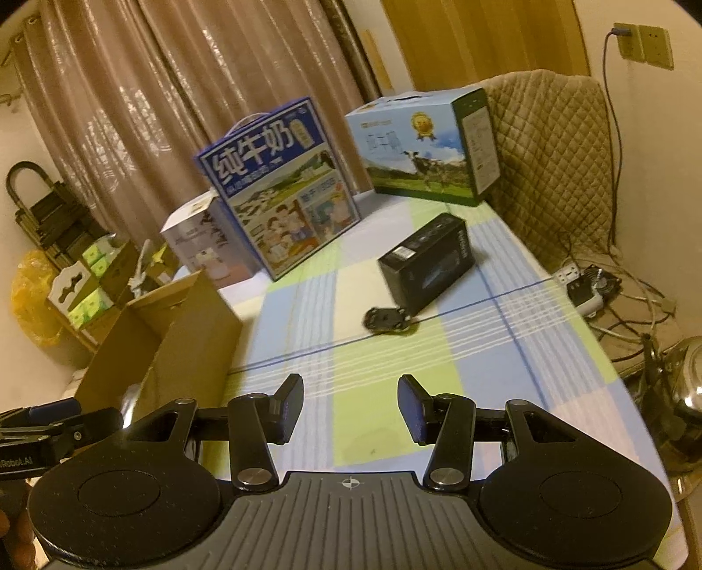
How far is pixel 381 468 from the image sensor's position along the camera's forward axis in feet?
0.966

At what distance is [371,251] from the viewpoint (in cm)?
57.8

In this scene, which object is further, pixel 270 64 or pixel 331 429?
pixel 270 64

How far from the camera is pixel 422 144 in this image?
53.9 centimetres

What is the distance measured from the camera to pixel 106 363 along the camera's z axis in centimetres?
44.3

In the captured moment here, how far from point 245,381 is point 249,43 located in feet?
4.953

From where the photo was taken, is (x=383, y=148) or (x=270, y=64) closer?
(x=383, y=148)

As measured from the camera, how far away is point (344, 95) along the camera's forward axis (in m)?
1.263

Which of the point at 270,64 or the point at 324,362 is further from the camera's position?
the point at 270,64

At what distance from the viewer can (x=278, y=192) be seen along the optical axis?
54.8cm

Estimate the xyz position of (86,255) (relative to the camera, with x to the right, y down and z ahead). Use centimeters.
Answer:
(-135.5, -24.2, 124.3)

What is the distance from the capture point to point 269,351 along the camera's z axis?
19.03 inches

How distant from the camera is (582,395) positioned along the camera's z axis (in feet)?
0.851

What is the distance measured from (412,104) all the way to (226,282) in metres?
0.520

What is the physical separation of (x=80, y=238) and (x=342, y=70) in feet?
5.913

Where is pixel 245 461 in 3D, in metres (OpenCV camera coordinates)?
(-0.023, 0.034, 0.062)

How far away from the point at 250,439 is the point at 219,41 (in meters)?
1.691
